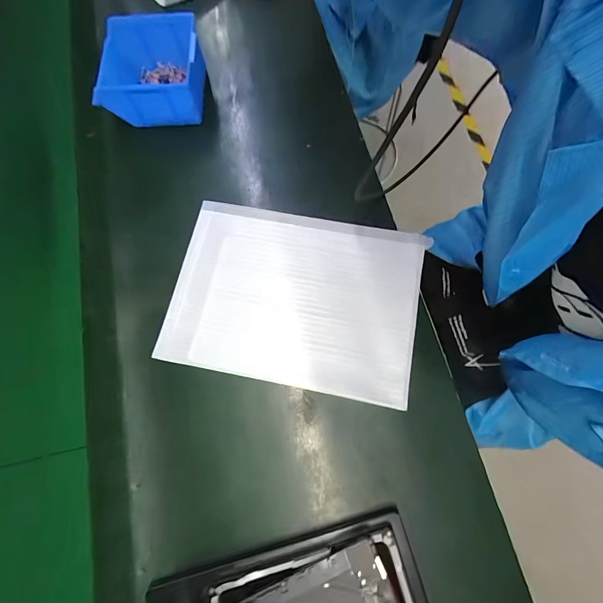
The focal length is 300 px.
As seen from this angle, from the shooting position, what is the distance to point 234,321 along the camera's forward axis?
13.72 inches

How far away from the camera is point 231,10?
49.5 cm

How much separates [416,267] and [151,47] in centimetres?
47.2

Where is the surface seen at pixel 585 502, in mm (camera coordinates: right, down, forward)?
(756, 534, 807)

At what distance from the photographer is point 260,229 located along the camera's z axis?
37.9 cm

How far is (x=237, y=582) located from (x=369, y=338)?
10.06 inches

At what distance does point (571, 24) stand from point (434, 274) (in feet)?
1.104

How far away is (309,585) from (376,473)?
10.9 cm

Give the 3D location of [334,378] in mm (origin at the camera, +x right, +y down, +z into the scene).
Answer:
(36, 83, 326)

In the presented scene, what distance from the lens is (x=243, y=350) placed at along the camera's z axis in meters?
0.338

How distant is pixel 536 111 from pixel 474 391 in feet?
1.343

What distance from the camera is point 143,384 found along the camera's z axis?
0.330m

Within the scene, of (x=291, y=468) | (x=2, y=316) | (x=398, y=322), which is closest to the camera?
(x=291, y=468)

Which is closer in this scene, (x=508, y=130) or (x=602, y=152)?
(x=602, y=152)

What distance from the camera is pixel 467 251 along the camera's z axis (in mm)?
464

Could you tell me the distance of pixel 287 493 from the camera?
29.9 centimetres

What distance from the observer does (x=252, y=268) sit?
14.37 inches

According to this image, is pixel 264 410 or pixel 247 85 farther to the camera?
pixel 247 85

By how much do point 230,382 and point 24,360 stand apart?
30.5 cm

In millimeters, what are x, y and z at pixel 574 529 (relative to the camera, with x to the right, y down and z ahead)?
(707, 589, 784)

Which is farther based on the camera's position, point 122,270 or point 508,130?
point 122,270

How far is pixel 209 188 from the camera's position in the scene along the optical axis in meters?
0.429

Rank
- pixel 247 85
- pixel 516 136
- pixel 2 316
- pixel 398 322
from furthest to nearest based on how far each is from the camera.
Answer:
pixel 247 85
pixel 2 316
pixel 398 322
pixel 516 136
